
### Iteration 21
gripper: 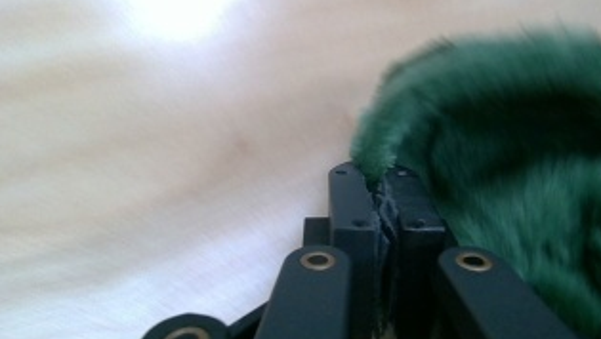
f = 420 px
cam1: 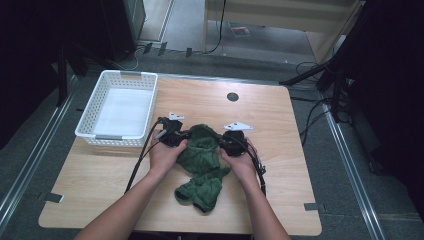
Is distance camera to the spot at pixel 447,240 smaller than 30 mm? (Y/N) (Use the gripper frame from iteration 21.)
N
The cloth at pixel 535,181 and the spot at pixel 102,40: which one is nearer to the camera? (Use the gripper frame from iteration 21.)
the cloth at pixel 535,181

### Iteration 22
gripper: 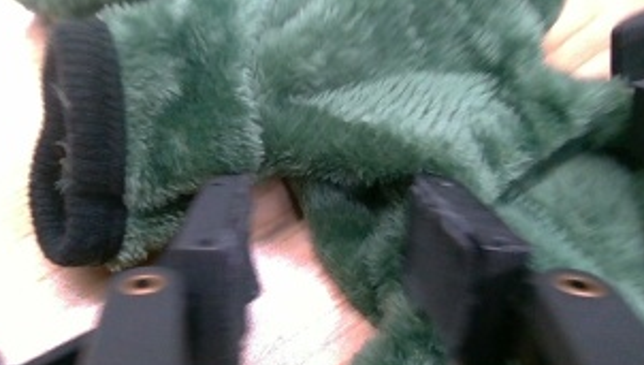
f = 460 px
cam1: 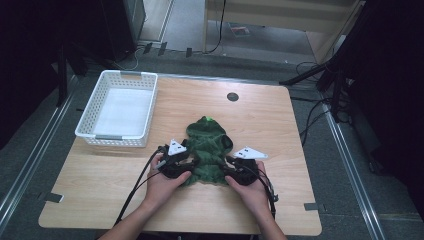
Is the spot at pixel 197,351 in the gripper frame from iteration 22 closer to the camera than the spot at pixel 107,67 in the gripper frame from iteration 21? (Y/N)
Y
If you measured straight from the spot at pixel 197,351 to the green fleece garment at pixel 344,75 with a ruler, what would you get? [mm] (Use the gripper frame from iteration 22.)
~71 mm
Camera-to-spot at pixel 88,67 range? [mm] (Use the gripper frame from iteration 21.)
~154 mm
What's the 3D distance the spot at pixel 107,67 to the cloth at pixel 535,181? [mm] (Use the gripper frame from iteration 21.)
~149 mm
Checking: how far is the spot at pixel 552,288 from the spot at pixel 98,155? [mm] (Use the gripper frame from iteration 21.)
~144 mm
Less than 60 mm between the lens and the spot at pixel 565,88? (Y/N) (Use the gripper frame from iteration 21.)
N
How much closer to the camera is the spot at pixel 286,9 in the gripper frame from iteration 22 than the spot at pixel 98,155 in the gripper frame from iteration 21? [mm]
24 mm
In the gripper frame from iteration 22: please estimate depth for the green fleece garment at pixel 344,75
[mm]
~112 mm
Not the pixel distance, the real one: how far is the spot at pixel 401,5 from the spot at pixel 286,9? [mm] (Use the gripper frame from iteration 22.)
~28 mm
